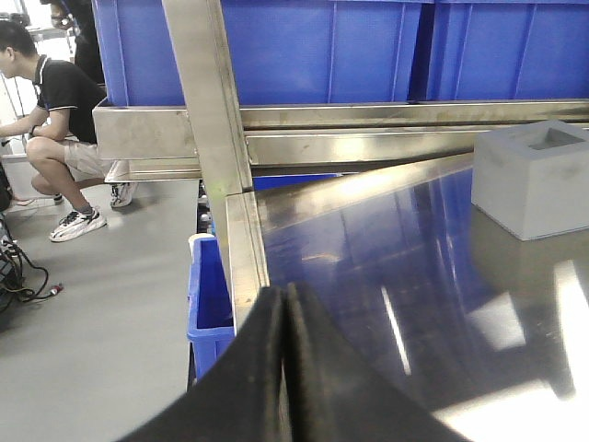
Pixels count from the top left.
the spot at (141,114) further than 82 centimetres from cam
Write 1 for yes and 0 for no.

0

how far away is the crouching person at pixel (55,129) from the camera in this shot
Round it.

The camera is 214 centimetres from the crouching person at pixel (55,129).

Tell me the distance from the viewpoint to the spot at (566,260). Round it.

39 centimetres, roughly.

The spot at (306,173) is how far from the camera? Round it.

It's 64 centimetres away.

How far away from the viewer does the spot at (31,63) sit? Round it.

Approximately 208 centimetres.

